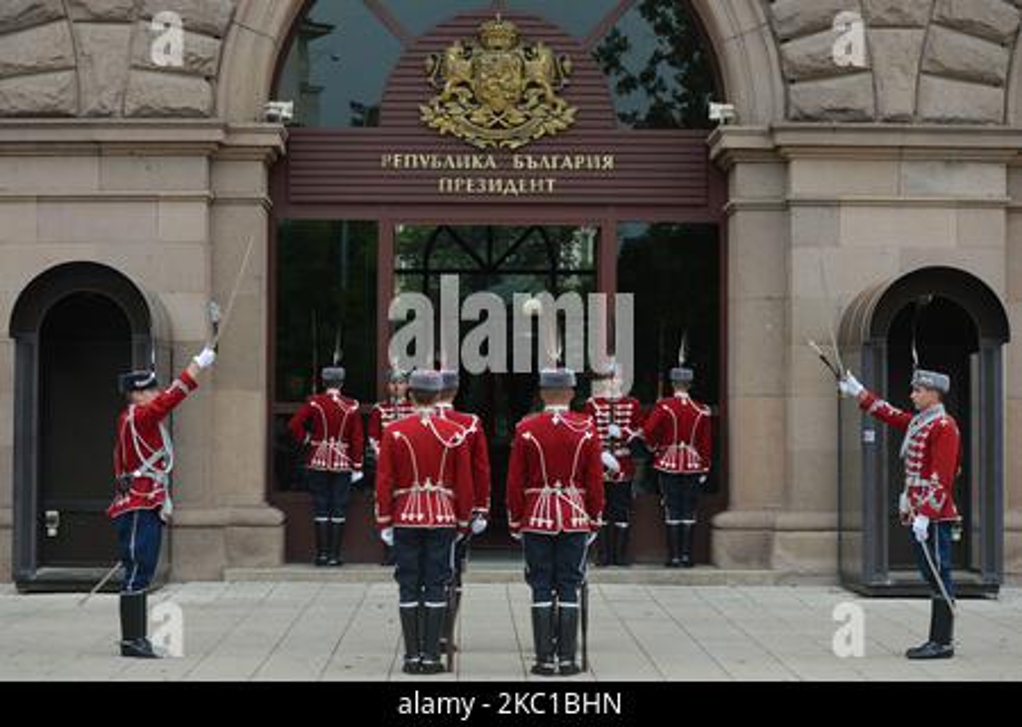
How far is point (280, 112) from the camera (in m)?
17.39
